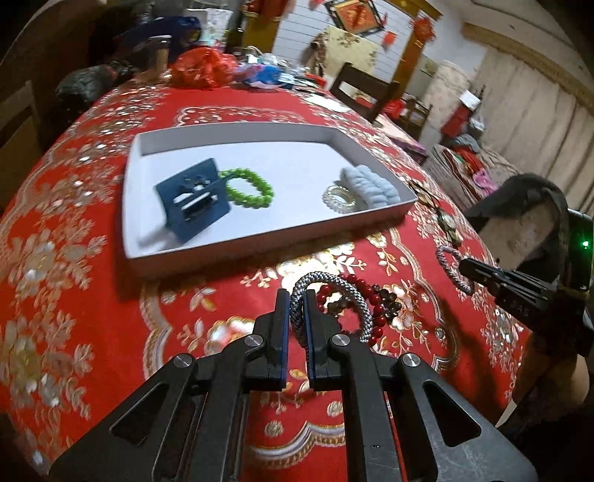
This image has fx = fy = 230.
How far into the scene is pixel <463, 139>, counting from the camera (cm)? It's roughly 224.7 cm from the lens.
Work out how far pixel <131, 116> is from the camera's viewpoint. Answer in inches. Depth: 13.0 in.
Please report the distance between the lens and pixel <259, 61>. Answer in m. Roughly 0.755 m.
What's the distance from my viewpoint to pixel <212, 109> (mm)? I'd estimate 403 mm.
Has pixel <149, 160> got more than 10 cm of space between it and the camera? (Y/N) Y.
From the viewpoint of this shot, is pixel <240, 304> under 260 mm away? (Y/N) Y.
